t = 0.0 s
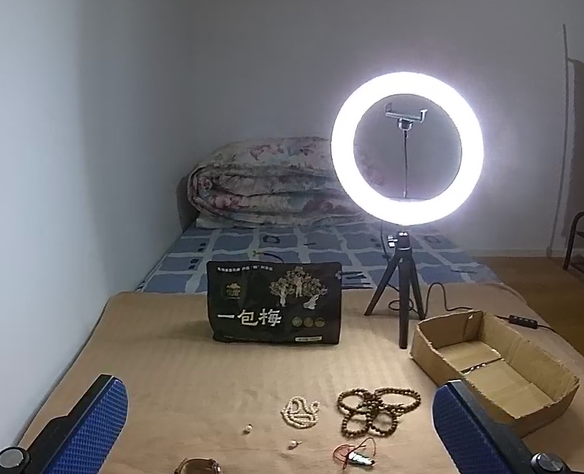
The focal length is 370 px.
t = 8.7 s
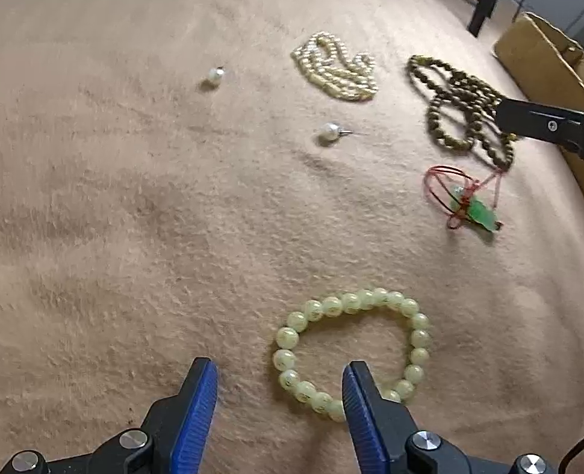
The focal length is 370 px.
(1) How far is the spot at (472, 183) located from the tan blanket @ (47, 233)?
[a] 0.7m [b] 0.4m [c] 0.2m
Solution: [c] 0.2m
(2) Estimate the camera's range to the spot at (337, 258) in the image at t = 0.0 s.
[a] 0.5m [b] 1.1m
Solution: [b] 1.1m
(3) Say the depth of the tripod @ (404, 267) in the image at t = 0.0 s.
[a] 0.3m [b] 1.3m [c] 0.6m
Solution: [c] 0.6m
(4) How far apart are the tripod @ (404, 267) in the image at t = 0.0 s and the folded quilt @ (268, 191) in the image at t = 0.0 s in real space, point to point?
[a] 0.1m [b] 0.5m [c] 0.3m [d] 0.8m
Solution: [d] 0.8m
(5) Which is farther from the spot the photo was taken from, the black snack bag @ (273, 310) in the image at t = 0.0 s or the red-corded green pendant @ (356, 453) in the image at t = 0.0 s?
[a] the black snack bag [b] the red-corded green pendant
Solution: [a] the black snack bag
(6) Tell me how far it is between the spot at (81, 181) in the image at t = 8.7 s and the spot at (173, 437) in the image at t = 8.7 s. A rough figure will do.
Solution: 0.1m
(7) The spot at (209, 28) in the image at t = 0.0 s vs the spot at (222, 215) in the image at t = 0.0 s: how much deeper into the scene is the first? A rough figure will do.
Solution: 0.2m
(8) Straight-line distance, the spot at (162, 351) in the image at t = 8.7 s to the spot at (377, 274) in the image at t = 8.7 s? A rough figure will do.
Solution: 0.1m
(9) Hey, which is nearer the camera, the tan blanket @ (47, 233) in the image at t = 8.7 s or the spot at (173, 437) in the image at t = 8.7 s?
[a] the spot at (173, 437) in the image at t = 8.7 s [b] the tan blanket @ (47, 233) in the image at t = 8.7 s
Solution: [a] the spot at (173, 437) in the image at t = 8.7 s
